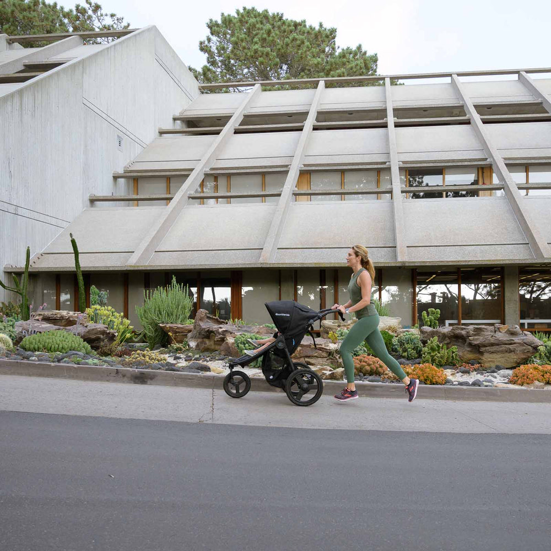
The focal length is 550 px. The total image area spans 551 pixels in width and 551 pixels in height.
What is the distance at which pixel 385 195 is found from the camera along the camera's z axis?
20.8 m

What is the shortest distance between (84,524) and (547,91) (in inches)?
1119

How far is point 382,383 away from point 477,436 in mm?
2490

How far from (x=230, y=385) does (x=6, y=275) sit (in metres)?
10.3

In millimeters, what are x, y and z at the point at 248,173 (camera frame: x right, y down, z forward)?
(-1012, -3849, 20672)

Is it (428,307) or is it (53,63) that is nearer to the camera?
(428,307)

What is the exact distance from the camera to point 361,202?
18.2 m

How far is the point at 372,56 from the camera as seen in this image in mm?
41156

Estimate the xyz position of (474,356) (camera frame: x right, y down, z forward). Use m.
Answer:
(3.69, 1.51, 10.15)

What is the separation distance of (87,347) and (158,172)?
13.0 m

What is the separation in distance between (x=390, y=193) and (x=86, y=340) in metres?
11.9

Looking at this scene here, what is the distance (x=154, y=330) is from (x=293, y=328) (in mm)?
6471

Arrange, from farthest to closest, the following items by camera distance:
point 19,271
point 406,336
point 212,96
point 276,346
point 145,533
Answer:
point 212,96, point 19,271, point 406,336, point 276,346, point 145,533

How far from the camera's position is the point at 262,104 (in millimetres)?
28047

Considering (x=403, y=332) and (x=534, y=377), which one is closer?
(x=534, y=377)

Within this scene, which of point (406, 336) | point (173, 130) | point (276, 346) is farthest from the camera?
point (173, 130)

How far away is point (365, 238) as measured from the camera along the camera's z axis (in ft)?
52.5

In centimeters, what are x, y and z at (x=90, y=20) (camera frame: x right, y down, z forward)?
(-1362, -1877, 4012)

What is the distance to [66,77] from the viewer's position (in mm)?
18812

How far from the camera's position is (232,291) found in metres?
16.7

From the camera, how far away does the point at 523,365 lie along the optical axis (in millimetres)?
9688

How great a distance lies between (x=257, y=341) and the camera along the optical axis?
7.32m

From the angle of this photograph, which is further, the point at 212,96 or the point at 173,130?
the point at 212,96
